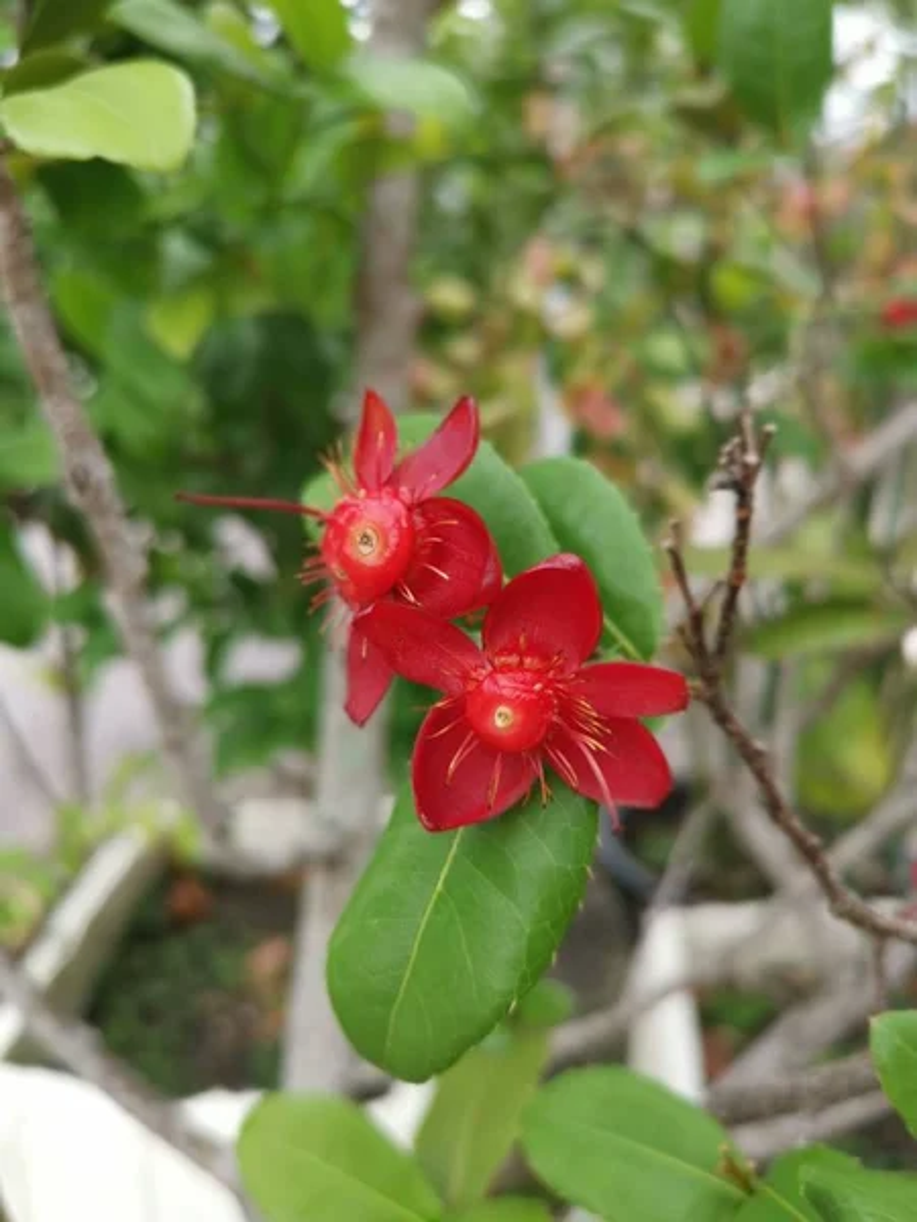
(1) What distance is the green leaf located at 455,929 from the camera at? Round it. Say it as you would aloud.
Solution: Seventeen centimetres
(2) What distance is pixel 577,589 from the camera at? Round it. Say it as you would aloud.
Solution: Seventeen centimetres
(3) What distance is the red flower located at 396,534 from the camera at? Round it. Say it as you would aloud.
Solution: Seventeen centimetres
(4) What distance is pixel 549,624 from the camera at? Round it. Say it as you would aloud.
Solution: Seventeen centimetres
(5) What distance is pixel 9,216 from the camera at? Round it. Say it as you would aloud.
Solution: Twenty-one centimetres
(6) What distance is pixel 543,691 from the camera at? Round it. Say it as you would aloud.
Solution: Seventeen centimetres
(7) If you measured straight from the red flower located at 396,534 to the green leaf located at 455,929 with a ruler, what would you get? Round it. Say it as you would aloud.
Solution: Four centimetres
